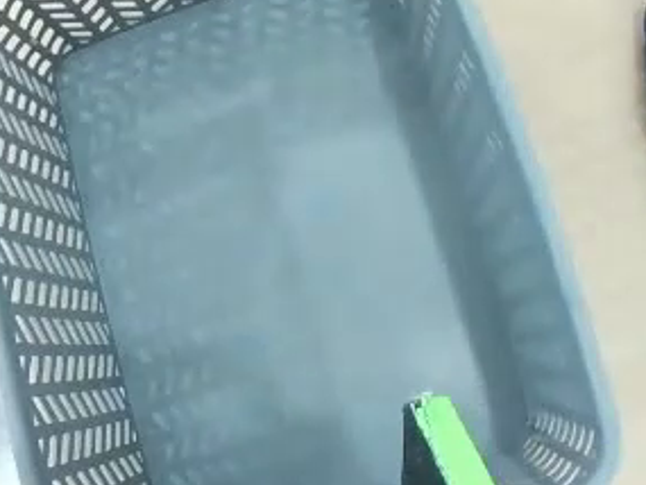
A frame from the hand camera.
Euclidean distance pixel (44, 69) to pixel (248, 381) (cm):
20.8
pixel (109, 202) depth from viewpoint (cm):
43.8
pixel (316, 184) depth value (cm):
42.9
